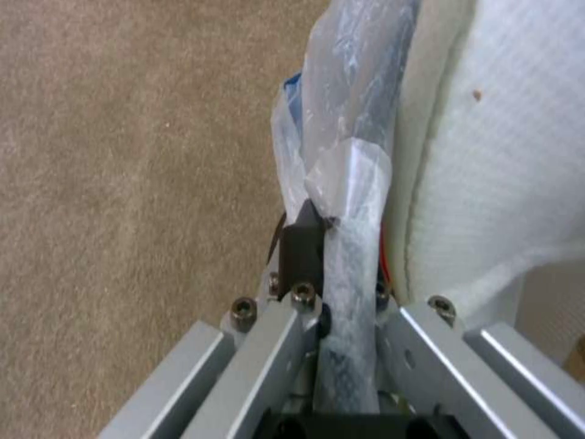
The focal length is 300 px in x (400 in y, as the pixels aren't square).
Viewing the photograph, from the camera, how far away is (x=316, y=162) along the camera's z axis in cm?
13.5

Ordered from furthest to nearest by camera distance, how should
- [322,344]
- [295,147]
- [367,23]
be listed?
[295,147], [367,23], [322,344]

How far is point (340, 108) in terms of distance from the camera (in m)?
0.129

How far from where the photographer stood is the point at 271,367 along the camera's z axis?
73mm

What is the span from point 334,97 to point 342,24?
0.024 m

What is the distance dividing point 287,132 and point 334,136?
0.171 feet

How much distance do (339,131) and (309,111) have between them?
27mm

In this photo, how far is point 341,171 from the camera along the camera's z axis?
0.375ft

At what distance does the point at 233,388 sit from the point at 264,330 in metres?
0.017

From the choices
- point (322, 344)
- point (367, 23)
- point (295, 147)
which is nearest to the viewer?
point (322, 344)

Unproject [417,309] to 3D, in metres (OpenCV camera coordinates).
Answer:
(0.037, 0.019, 0.086)

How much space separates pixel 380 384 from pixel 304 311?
0.102 feet

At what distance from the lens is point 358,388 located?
0.308 ft

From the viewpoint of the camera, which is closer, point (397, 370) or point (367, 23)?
point (397, 370)

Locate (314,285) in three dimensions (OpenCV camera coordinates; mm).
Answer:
(8, 17, 105)

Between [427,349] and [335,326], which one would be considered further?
[335,326]

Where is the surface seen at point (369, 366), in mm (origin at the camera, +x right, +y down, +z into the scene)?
(25, 35, 96)

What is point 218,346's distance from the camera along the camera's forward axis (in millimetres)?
80

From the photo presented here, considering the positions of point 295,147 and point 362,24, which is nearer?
point 362,24

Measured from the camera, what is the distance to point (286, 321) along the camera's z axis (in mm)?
84

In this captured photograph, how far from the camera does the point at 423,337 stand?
7.7 cm

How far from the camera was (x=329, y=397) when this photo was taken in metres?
0.094

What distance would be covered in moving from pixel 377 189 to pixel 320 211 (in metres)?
0.024
